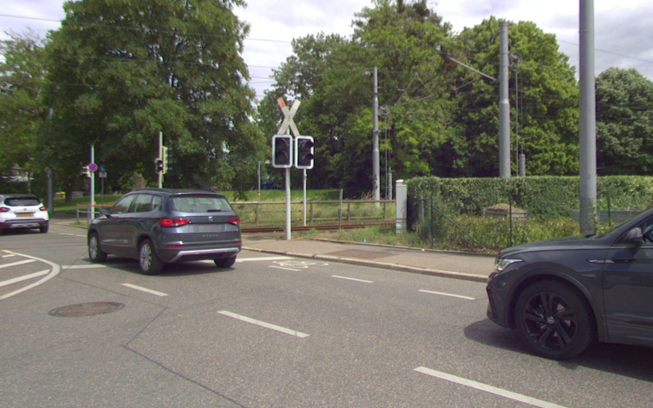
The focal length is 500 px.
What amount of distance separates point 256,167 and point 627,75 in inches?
1895

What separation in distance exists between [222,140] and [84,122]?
7918 millimetres

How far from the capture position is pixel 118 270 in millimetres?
10442

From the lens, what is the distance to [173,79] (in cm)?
3434

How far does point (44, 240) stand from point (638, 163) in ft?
188

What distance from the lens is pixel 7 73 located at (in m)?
44.6

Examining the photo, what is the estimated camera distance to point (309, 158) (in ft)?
52.0

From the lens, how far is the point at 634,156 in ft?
175

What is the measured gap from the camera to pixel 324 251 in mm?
12834

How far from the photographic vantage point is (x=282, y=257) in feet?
41.3

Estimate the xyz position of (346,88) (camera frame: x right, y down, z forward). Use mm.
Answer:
(1478, -8185, 36375)

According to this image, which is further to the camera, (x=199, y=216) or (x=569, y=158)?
(x=569, y=158)

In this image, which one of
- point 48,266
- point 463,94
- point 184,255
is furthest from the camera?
point 463,94

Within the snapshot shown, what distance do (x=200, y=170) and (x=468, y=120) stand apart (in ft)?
74.7

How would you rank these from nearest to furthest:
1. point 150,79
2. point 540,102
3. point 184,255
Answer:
point 184,255 < point 150,79 < point 540,102

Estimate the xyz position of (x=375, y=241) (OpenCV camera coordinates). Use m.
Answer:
(1.38, 0.99, 13.82)

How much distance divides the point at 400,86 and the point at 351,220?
14011 mm

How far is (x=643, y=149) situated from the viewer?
56498 mm

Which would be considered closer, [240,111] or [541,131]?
[240,111]

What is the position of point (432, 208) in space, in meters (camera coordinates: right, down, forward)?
(2.89, 0.13, 13.46)

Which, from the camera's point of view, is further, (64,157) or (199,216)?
(64,157)

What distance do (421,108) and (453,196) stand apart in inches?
757

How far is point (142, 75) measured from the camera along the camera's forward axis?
2871 centimetres
